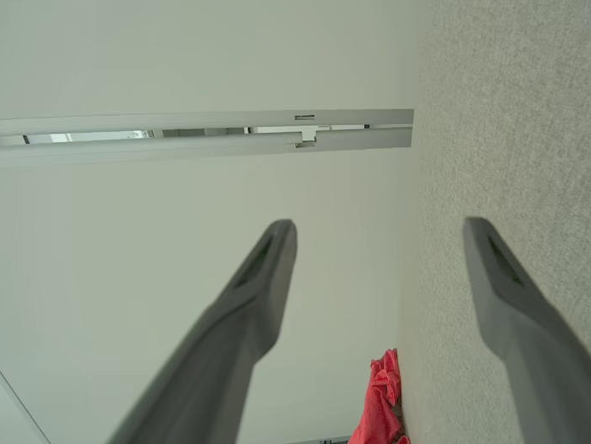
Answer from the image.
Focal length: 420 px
Prompt: Taking 0.55 metres as the threshold, is the spot at pixel column 276, row 198 beyond it from the camera? Answer in JSON.
Response: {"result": true}

Prompt: Taking 0.44 metres as the threshold, is the spot at pixel column 234, row 233 beyond it from the camera? Answer in JSON.
Response: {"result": true}

Prompt: Taking 0.47 metres as the threshold, is the spot at pixel column 500, row 102 beyond it from the camera? Answer in JSON.
Response: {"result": false}

